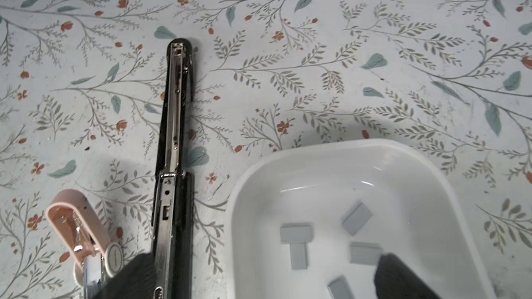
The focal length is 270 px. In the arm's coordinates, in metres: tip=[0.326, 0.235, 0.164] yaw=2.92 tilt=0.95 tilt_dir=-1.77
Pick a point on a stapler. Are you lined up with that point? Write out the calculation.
Stapler: at (173, 148)
Going straight down, the gripper lands at: (269, 266)
Error right in the picture ~ -0.087 m
Error up in the picture ~ 0.091 m
Picture right, in the arm's axes = (cos(yaw), sin(yaw)) = (cos(2.92), sin(2.92)) = (-0.976, 0.220)
Picture up, in the arm's axes = (-sin(yaw), cos(yaw)) = (-0.220, -0.976)
Move = error right * picture right + error up * picture up = -0.087 * (-0.976, 0.220) + 0.091 * (-0.220, -0.976) = (0.065, -0.108) m
Goal = tip + move = (0.326, 0.235) + (0.065, -0.108) = (0.391, 0.127) m
Length of the move = sqrt(0.065**2 + (-0.108)**2) = 0.126 m
Lined up (within 0.02 m)? 0.126 >= 0.02, so no
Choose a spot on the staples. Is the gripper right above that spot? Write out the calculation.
Staples: at (342, 298)
Going straight down, the gripper lands at: (269, 266)
Error right in the picture ~ 0.058 m
Error up in the picture ~ -0.023 m
Picture right, in the arm's axes = (cos(yaw), sin(yaw)) = (cos(2.92), sin(2.92)) = (-0.976, 0.220)
Picture up, in the arm's axes = (-sin(yaw), cos(yaw)) = (-0.220, -0.976)
Move = error right * picture right + error up * picture up = 0.058 * (-0.976, 0.220) + (-0.023) * (-0.220, -0.976) = (-0.052, 0.035) m
Goal = tip + move = (0.326, 0.235) + (-0.052, 0.035) = (0.274, 0.270) m
Length of the move = sqrt((-0.052)**2 + 0.035**2) = 0.063 m
Lined up (within 0.02 m)? 0.063 >= 0.02, so no
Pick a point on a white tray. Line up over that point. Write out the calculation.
White tray: at (315, 152)
Going straight down, the gripper lands at: (269, 266)
Error right in the picture ~ 0.037 m
Error up in the picture ~ 0.072 m
Picture right, in the arm's axes = (cos(yaw), sin(yaw)) = (cos(2.92), sin(2.92)) = (-0.976, 0.220)
Picture up, in the arm's axes = (-sin(yaw), cos(yaw)) = (-0.220, -0.976)
Move = error right * picture right + error up * picture up = 0.037 * (-0.976, 0.220) + 0.072 * (-0.220, -0.976) = (-0.052, -0.062) m
Goal = tip + move = (0.326, 0.235) + (-0.052, -0.062) = (0.274, 0.173) m
Length of the move = sqrt((-0.052)**2 + (-0.062)**2) = 0.081 m
Lined up before moving (within 0.02 m)? 0.081 >= 0.02, so no
